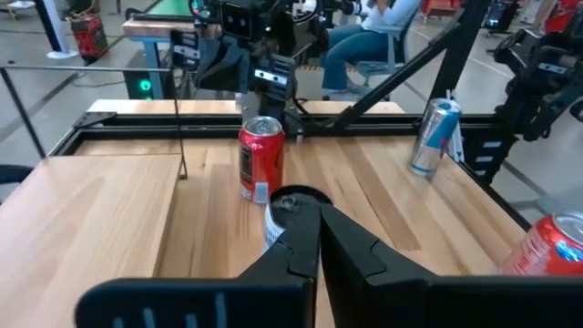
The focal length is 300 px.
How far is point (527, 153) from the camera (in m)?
2.305
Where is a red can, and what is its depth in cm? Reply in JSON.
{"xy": [261, 138], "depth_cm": 39.1}
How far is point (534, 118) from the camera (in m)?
0.703
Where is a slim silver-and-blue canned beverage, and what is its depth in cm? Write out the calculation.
Pixel: (440, 121)
Opposite edges: (422, 175), (447, 99)
Size in pixels = √((447 - 422)² + (175 - 99)²) = 80 px
Actual size ≈ 13.9 cm
Depth = focal length · actual size / size in pixels = 300 · 13.9 / 80 = 52.1 cm
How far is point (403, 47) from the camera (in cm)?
238.7
